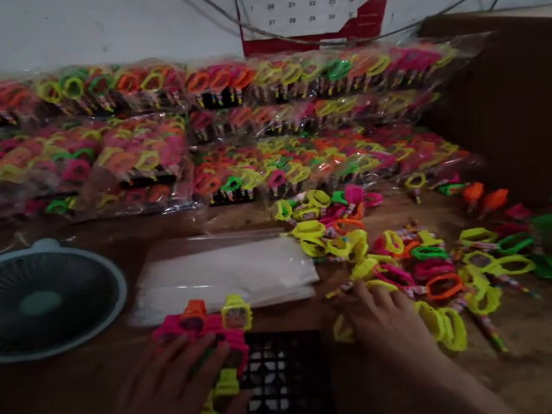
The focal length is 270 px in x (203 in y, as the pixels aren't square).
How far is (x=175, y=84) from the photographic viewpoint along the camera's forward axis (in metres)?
0.55

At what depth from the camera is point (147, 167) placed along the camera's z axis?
19.23 inches

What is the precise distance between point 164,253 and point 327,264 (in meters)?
0.31

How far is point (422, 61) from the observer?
56.9 cm

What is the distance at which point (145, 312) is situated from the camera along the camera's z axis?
419mm

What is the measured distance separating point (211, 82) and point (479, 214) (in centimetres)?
65.7

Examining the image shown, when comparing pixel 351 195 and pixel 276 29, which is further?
pixel 276 29

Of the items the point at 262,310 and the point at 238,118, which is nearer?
the point at 262,310

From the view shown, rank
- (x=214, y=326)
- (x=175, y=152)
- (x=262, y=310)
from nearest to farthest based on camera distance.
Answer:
1. (x=214, y=326)
2. (x=262, y=310)
3. (x=175, y=152)

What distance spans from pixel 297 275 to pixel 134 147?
409 millimetres

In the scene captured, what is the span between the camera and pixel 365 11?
2.080 feet

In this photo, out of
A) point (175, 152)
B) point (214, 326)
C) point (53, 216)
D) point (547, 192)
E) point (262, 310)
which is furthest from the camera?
point (547, 192)

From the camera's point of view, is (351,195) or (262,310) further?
(351,195)

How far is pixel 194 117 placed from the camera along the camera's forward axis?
62.6cm

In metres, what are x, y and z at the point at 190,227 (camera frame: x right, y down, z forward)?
(-0.168, 0.051, 0.528)

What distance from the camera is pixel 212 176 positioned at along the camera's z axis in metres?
0.57

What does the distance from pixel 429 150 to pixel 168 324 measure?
0.62 meters

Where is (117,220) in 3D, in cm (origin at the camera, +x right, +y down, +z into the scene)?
(-28.5, 3.2, 48.3)

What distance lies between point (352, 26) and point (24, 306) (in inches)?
39.36

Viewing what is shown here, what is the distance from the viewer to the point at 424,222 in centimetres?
54.1

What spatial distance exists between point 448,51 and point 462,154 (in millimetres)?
304

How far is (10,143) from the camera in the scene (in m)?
0.50

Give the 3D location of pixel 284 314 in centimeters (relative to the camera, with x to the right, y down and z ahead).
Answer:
(1.2, 20.8, 40.8)
